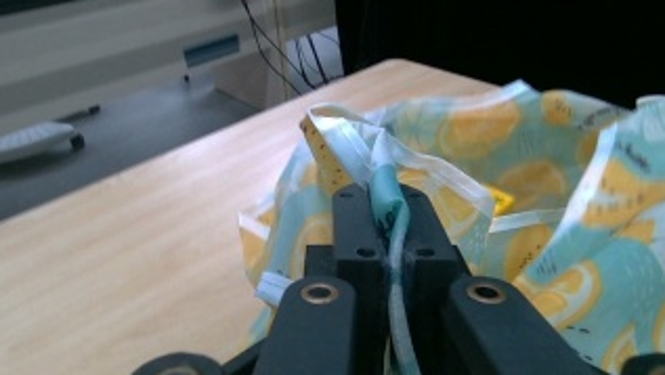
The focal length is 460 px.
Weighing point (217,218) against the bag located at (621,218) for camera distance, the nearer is the bag located at (621,218).
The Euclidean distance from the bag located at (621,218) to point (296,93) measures 175.6 centimetres.
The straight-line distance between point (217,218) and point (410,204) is 36.7 centimetres.
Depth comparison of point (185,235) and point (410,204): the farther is point (185,235).
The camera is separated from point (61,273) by 39.5 centimetres.
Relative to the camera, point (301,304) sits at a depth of 6.9 centimetres.
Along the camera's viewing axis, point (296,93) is 186.6 centimetres out.
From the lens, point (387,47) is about 138.3 centimetres away.
